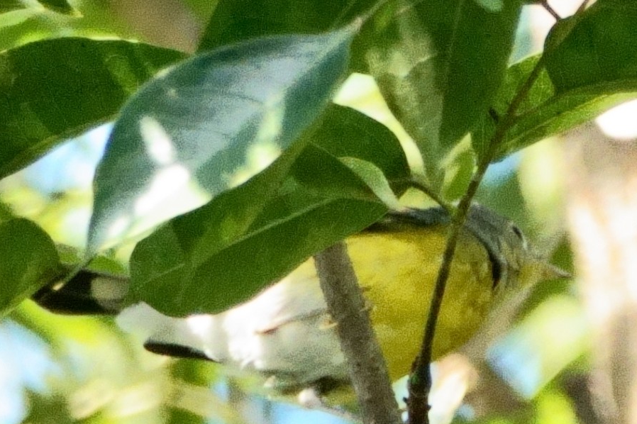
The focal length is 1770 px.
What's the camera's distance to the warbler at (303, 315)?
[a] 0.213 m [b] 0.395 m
[b]
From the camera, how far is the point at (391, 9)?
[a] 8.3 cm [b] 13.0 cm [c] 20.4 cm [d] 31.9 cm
[c]
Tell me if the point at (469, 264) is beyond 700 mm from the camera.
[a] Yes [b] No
[b]
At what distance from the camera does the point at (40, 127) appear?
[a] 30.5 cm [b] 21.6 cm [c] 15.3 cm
[b]
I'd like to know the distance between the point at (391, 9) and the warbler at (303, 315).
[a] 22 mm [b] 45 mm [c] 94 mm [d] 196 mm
[d]
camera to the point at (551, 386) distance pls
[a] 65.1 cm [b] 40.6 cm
[b]
